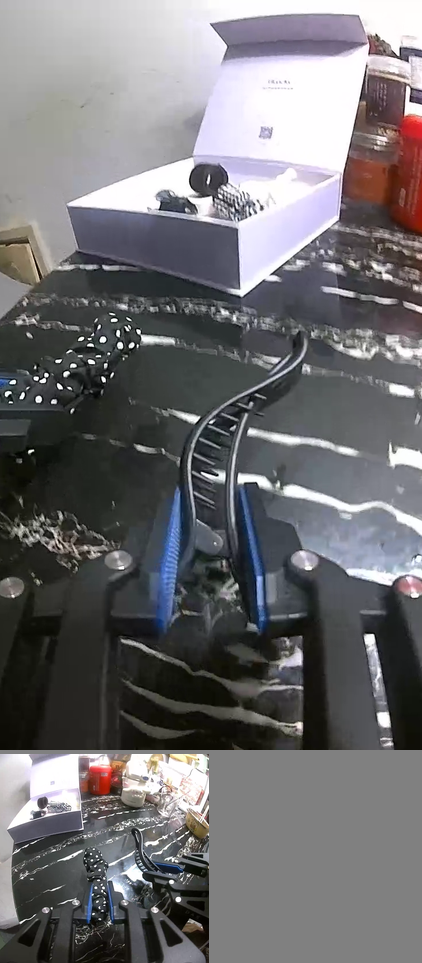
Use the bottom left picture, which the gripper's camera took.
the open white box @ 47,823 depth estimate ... 19.7cm.
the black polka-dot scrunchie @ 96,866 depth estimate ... 12.0cm.
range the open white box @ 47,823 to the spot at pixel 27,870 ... 12.0cm.
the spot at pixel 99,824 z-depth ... 26.3cm.
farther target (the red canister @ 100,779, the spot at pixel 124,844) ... The red canister @ 100,779.
